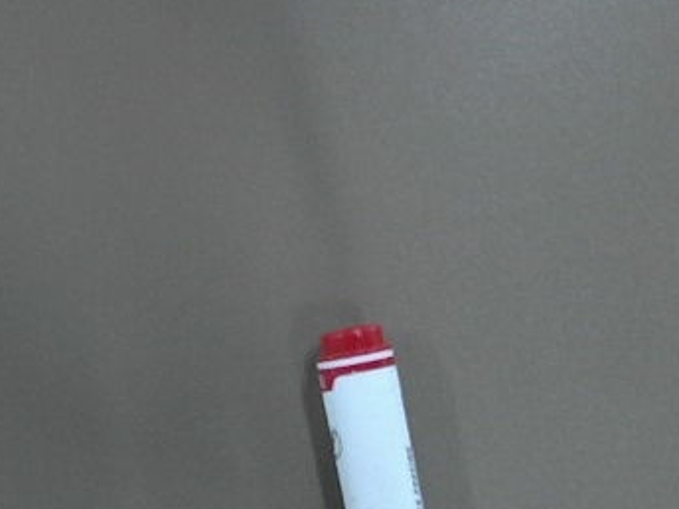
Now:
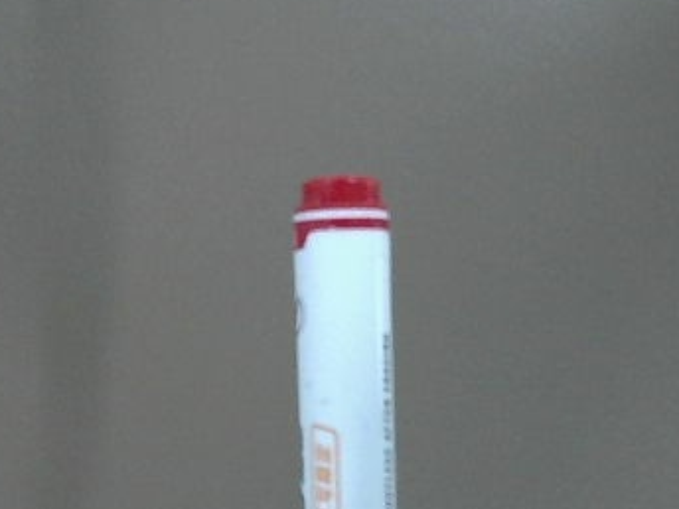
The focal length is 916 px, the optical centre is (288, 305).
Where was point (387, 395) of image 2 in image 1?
moved
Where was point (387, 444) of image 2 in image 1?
moved
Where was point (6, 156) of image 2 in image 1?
out of view
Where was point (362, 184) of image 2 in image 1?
moved
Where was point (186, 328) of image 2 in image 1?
out of view
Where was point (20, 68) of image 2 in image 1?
out of view
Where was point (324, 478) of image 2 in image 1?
moved
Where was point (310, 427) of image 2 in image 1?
moved
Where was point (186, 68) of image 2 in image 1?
out of view
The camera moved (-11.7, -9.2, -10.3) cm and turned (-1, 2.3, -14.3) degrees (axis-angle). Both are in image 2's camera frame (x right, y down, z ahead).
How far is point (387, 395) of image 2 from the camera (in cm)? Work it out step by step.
Match in image 1: it moved, so can't triangulate
Estimated depth ≈ 13.2 cm
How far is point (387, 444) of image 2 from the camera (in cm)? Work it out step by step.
Match in image 1: it moved, so can't triangulate
Estimated depth ≈ 13.2 cm
